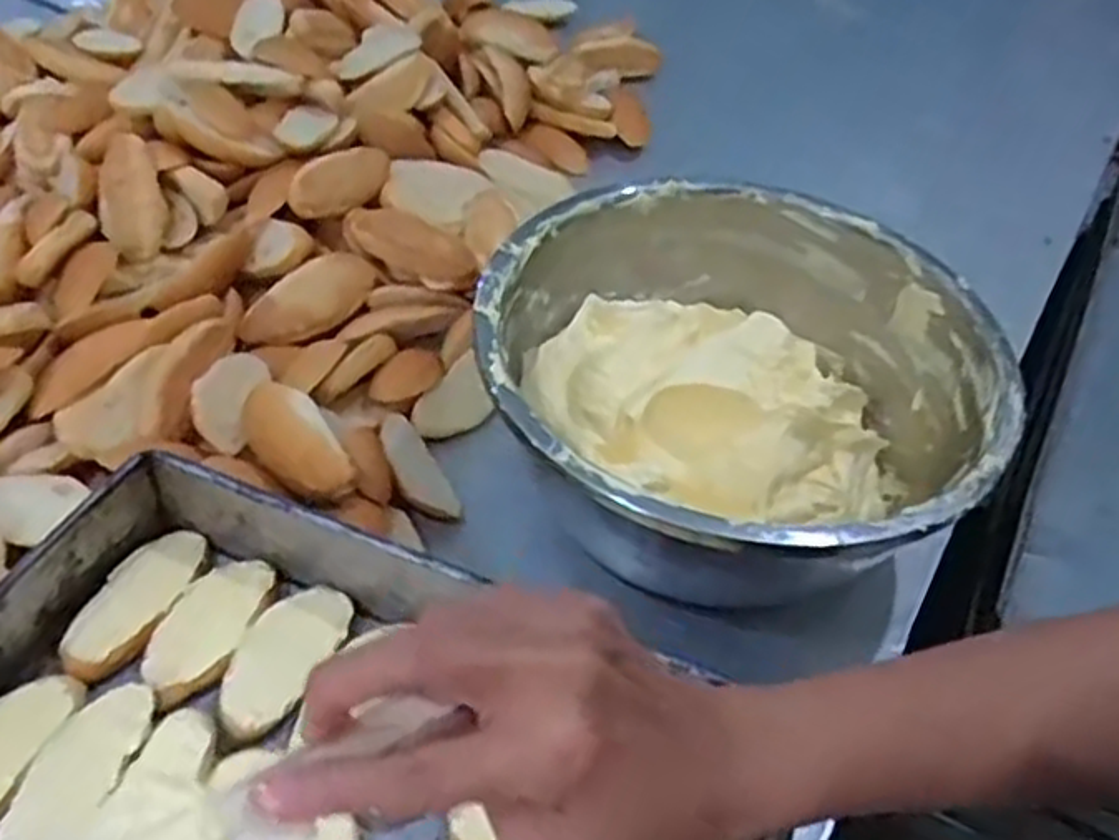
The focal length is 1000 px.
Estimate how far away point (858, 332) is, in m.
0.522
